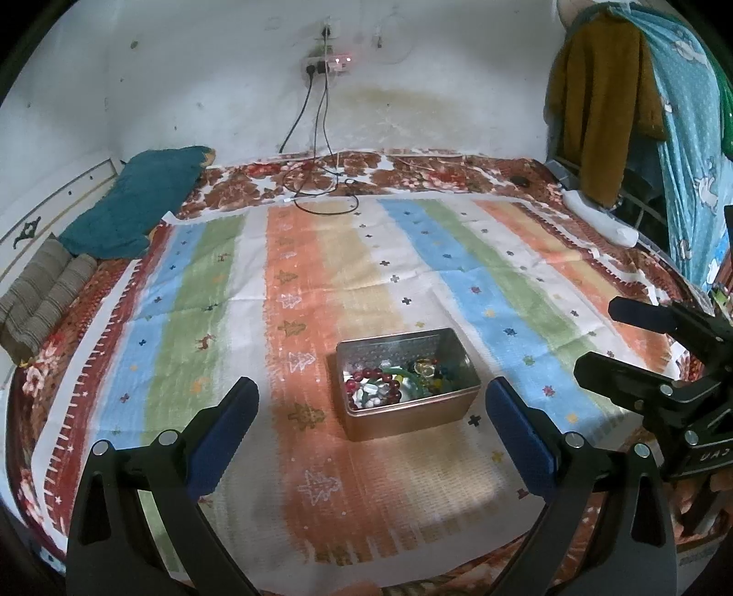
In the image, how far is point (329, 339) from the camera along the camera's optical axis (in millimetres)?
388

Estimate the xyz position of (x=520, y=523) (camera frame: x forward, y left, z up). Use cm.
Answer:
(18.6, -14.8, -22.0)

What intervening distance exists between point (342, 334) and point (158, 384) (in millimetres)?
280

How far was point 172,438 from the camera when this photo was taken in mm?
62

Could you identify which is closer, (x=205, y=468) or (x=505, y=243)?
(x=205, y=468)

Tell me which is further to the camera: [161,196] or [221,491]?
[161,196]

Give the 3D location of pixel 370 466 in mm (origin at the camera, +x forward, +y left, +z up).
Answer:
(252, 0, -166)

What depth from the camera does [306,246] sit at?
0.577 metres

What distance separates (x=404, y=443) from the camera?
275 mm

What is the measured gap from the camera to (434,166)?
1.003 metres

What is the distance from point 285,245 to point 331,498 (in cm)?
49.0

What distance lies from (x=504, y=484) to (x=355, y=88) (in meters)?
1.199

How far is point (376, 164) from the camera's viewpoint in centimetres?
97.2

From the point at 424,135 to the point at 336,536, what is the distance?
1.277 meters

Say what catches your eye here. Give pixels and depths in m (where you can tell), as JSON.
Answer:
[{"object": "striped cloth", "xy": [321, 257], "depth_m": 0.549}, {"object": "green bangle", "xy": [404, 372]}, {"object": "small metal box", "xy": [408, 415], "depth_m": 0.261}]

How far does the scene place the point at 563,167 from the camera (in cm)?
105.4

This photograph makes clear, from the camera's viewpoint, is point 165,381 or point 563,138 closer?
point 165,381

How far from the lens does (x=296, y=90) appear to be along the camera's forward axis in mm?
804
